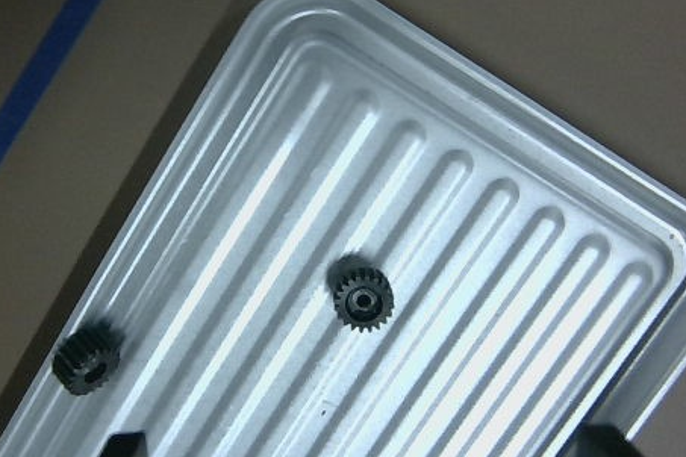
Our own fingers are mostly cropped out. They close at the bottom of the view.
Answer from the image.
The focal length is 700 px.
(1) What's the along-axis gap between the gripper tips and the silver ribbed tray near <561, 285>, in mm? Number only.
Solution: 102
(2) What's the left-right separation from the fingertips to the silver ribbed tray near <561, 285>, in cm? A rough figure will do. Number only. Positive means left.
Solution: -8
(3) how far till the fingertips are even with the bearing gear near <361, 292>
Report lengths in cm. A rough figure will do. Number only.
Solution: 9
